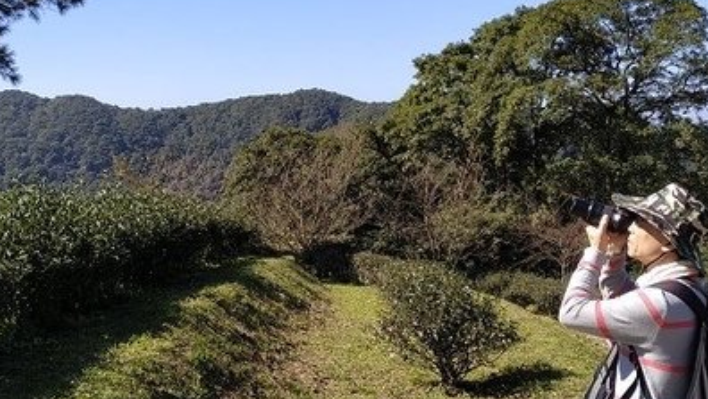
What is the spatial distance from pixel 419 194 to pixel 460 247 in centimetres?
260

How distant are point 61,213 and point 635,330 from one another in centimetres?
809

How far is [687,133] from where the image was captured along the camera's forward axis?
21.1 meters

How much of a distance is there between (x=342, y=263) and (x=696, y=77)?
10640 millimetres

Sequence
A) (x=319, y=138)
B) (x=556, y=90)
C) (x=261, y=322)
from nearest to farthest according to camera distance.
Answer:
(x=261, y=322)
(x=556, y=90)
(x=319, y=138)

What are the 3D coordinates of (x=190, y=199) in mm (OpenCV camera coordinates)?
(-3520, -2, 18136)

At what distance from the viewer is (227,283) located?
42.8 feet

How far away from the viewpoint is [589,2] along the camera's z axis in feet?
74.6

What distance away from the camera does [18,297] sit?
803 cm

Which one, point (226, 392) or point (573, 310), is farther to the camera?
point (226, 392)

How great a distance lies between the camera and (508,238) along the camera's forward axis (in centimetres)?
2238

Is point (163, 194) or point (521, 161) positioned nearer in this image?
point (163, 194)

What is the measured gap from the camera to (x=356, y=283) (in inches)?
813

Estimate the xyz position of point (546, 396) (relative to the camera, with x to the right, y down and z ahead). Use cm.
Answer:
(205, 209, 881)

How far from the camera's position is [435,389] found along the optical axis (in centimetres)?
908

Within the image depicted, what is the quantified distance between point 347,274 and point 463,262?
3.33 metres

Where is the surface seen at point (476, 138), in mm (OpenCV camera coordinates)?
(3603, -1786, 24331)

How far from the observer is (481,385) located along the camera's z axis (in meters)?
9.33

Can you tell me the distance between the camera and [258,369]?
362 inches

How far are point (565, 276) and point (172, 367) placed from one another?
14.5 meters

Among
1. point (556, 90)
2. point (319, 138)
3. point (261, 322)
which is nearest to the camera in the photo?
point (261, 322)

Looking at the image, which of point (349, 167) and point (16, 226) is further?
point (349, 167)

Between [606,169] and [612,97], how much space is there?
2475mm
